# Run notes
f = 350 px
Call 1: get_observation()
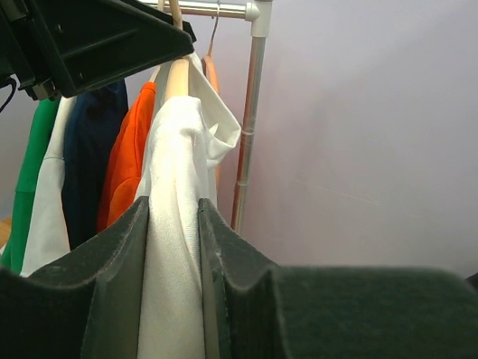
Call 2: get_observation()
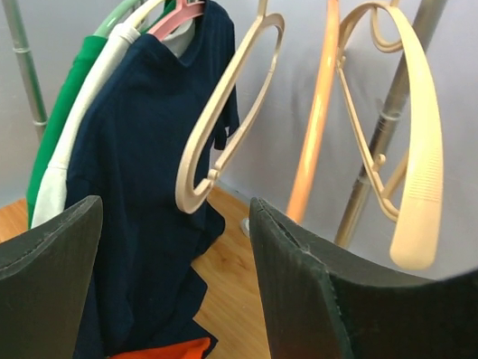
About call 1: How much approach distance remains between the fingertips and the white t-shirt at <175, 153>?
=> Along where the gripper points, the separation between its tips and the white t-shirt at <175, 153> is 0.020m.
